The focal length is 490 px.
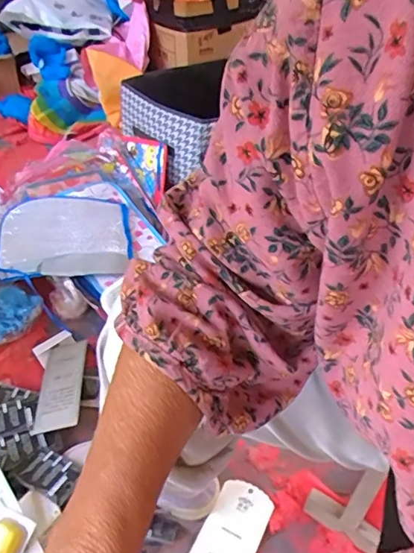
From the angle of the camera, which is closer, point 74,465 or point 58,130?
point 74,465

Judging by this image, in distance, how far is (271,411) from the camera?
357mm

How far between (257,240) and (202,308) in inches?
2.71

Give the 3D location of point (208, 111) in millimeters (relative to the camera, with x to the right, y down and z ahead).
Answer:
(3, -406, 1183)

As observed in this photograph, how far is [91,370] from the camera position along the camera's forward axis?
2.829 ft

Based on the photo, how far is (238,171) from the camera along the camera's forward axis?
0.25 metres

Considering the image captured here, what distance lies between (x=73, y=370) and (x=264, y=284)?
2.002 ft

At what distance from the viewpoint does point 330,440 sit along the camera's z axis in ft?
1.37

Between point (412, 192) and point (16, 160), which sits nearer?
point (412, 192)

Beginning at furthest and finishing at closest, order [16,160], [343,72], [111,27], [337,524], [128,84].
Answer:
[111,27] > [16,160] > [128,84] > [337,524] > [343,72]

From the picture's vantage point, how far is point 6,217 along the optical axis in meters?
1.00

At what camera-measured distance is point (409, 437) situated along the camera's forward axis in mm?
246

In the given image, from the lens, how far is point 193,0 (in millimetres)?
1291

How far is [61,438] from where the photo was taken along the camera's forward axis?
0.77 metres

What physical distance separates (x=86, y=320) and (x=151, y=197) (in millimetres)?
342

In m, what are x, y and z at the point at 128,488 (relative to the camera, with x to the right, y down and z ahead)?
(-0.040, 0.108, 0.263)

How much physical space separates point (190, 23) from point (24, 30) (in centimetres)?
60.7

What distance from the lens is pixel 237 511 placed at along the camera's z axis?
2.362 feet

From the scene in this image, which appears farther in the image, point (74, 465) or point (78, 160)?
point (78, 160)

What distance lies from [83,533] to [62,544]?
0.47 inches

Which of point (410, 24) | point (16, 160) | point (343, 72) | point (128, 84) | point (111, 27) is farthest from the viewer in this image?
point (111, 27)

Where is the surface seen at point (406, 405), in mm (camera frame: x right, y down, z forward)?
(93, 59, 237)

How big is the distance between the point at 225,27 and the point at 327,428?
128.8 centimetres
